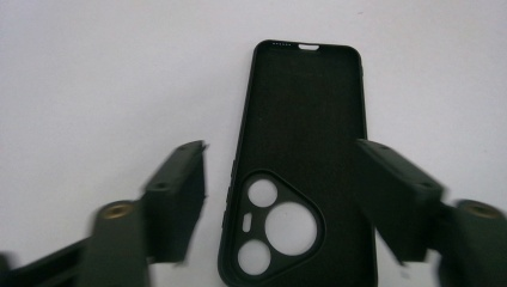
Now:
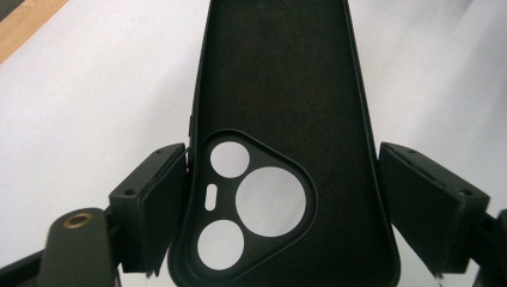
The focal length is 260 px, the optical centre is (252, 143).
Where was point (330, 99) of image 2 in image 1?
moved
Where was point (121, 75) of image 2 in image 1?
out of view
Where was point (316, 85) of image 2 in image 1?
moved
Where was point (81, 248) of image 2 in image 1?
on the gripper
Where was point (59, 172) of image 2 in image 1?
[89, 22]
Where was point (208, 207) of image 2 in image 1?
moved
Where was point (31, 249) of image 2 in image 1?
[29, 82]
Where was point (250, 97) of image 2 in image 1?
moved
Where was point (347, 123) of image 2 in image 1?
moved
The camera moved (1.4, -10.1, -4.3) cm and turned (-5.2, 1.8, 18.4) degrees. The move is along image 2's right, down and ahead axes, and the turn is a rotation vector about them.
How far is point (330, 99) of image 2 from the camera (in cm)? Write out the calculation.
Match in image 1: it moved, so can't triangulate
Estimated depth ≈ 10.1 cm
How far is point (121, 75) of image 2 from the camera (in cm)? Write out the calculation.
Match in image 1: out of view, so can't triangulate
Estimated depth ≈ 27.9 cm
